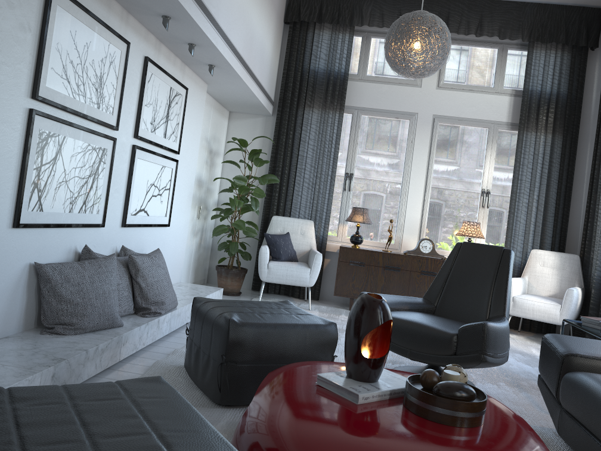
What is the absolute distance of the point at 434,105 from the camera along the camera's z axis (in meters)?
5.51

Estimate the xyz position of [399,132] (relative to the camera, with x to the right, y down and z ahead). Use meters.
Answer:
(1.05, -0.98, 5.57)

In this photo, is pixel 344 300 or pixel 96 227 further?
pixel 344 300

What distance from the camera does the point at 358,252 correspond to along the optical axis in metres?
5.11

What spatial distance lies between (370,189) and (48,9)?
12.6 ft

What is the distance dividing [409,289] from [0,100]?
3.87 meters

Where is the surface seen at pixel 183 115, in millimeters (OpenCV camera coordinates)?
(-908, -853, 4063)

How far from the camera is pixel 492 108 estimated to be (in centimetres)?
544

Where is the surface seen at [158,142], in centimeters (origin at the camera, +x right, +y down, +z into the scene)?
(-99, -58, 367)

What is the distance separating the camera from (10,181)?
2.23m

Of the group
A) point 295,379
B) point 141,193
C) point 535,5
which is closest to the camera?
point 295,379

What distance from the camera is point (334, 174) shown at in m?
5.49

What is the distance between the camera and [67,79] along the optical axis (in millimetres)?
2491

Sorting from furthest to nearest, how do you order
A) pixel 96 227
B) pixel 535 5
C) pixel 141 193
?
pixel 535 5 → pixel 141 193 → pixel 96 227

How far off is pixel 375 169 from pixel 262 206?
128 centimetres

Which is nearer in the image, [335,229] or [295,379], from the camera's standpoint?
[295,379]

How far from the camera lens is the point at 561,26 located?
17.0ft

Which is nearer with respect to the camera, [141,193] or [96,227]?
[96,227]

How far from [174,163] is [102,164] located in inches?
43.4

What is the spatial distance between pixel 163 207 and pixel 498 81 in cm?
368

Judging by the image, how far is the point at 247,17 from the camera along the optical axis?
13.5 feet

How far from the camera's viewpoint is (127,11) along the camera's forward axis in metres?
2.99

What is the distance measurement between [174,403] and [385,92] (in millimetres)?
4828
